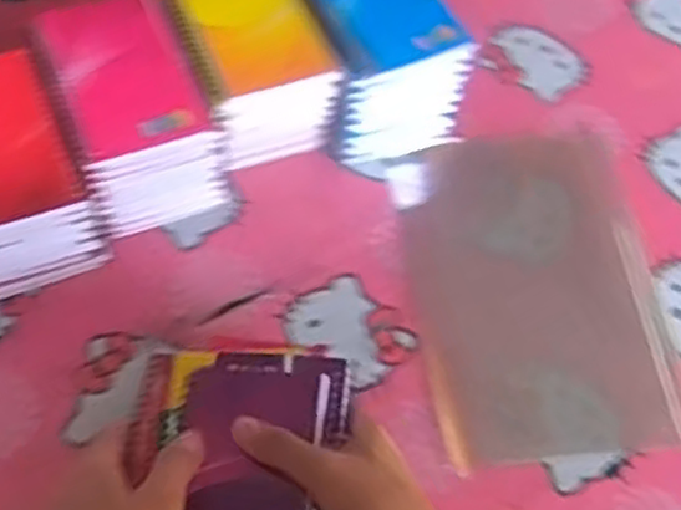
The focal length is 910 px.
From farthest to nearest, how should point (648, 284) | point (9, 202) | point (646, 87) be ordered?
point (646, 87), point (648, 284), point (9, 202)

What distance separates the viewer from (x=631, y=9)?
2.711 ft

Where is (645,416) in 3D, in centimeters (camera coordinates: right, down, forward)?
(20.2, 10.7, 61.9)

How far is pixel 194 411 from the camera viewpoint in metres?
0.514

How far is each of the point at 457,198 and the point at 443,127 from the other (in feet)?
0.189

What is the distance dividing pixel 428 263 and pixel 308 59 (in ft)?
0.564

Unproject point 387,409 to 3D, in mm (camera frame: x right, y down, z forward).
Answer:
(31, 102, 606)

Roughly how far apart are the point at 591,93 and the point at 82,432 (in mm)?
478

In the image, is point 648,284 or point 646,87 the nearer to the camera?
point 648,284

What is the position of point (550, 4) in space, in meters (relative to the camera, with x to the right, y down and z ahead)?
(0.184, -0.220, 0.805)

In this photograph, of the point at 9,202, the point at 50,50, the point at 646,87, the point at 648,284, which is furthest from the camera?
the point at 646,87

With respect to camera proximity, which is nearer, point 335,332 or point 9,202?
point 9,202

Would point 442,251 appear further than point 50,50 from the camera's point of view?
Yes

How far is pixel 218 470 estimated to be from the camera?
487 millimetres

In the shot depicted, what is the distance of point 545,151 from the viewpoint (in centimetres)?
71.8

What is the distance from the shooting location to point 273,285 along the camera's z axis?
643 mm

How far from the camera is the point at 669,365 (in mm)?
643

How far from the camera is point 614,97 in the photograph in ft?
2.471

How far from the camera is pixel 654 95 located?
764mm

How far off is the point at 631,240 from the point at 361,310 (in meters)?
0.213

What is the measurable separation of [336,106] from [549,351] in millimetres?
230

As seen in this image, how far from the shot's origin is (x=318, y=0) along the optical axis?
63.3 cm

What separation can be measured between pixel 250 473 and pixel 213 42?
0.994ft
